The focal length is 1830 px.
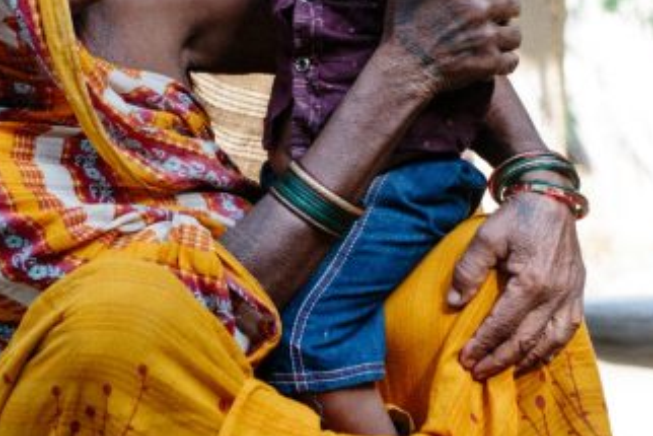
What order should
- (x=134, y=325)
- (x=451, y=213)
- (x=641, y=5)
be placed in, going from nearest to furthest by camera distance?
(x=134, y=325), (x=451, y=213), (x=641, y=5)

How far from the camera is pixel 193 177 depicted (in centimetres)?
255

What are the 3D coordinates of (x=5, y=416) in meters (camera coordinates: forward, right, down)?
(2.27, -0.40, 0.25)

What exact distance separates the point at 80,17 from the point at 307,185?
46 cm

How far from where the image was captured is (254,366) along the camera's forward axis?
243 centimetres

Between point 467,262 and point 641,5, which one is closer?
point 467,262

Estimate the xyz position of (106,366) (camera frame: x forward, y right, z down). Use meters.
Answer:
(2.19, -0.26, 0.18)

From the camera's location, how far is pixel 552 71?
6202 mm

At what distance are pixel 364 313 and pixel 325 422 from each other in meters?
0.16

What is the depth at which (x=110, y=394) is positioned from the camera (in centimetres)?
220

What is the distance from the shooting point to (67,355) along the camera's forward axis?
219cm

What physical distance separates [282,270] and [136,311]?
0.91 feet

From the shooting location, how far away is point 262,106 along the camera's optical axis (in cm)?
327

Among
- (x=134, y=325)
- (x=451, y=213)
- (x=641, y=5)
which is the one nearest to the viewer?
(x=134, y=325)

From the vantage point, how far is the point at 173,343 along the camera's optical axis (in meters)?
2.19

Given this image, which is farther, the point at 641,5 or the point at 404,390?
the point at 641,5

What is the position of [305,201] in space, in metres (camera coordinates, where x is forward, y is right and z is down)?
(2.41, -0.03, -0.02)

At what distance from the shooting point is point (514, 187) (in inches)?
105

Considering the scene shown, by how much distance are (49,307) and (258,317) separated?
278 millimetres

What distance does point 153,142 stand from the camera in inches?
99.6

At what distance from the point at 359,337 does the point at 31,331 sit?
0.45 meters

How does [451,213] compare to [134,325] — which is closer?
[134,325]

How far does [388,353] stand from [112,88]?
0.53 m
